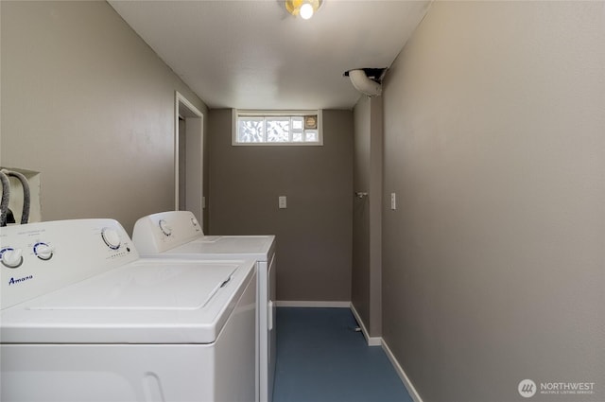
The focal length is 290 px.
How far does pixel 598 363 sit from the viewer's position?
2.11ft

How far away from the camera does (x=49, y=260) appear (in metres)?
0.83

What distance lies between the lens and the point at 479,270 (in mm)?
1072

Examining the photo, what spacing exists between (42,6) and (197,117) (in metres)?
1.81

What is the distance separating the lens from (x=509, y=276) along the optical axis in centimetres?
92

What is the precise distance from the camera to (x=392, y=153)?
2070 millimetres

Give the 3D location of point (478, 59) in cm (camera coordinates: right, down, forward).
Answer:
(65, -52, 107)

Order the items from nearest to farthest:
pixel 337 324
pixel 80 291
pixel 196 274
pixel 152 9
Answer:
pixel 80 291 < pixel 196 274 < pixel 152 9 < pixel 337 324

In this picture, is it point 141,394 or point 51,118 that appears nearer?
point 141,394

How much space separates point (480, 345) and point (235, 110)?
2945mm

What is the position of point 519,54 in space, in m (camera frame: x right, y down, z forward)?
(0.64, -0.43, 0.86)

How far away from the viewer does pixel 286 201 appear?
322cm

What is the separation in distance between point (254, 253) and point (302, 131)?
7.38ft

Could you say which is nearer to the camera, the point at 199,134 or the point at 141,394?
the point at 141,394

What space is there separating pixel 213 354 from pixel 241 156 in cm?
278

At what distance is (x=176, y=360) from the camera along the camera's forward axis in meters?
0.57

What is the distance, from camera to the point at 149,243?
1333mm

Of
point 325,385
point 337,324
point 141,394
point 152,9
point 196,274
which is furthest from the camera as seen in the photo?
point 337,324

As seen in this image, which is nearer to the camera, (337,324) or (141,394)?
(141,394)

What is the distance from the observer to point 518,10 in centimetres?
86

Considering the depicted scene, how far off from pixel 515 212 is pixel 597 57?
0.42 m

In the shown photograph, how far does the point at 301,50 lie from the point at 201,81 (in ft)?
3.19

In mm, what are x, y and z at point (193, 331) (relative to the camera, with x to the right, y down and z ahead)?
(-215, 257, 573)
